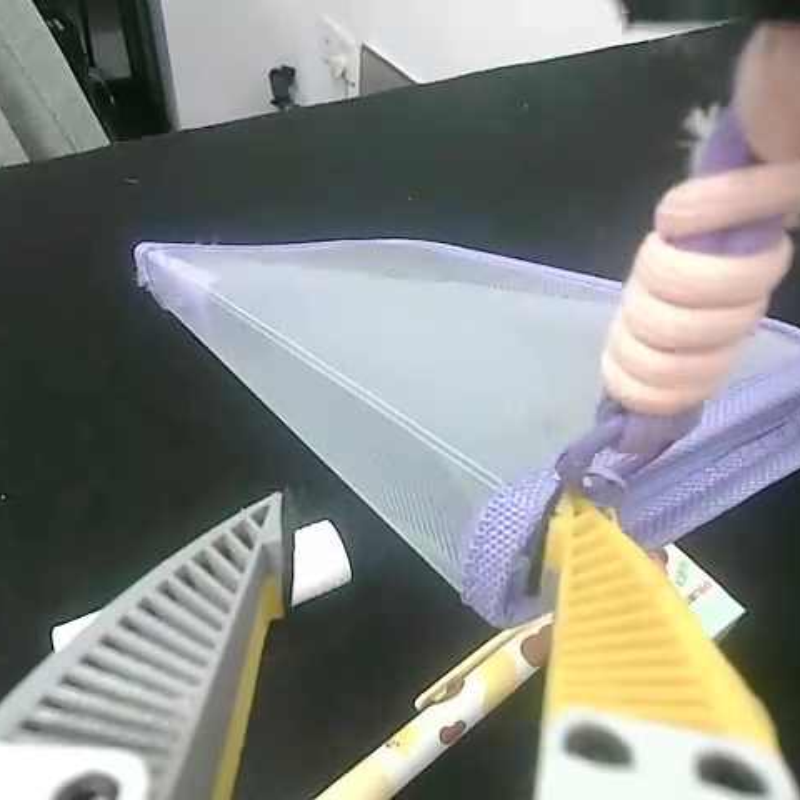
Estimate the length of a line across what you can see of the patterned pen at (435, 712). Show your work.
True size ≈ 1.5 cm
Opposite edges: (421, 695), (459, 739)
Apparent size = √((459 - 421)² + (739 - 695)²) = 58 px
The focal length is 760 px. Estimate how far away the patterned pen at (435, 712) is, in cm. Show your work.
Depth = focal length × true size / apparent size = 760 × 1.5 / 58 = 19.7 cm
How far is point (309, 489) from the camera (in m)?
0.267
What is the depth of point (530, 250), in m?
0.368
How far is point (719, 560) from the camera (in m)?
0.248
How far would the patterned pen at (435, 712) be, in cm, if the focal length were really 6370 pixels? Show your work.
Depth = focal length × true size / apparent size = 6370 × 1.5 / 58 = 164.7 cm
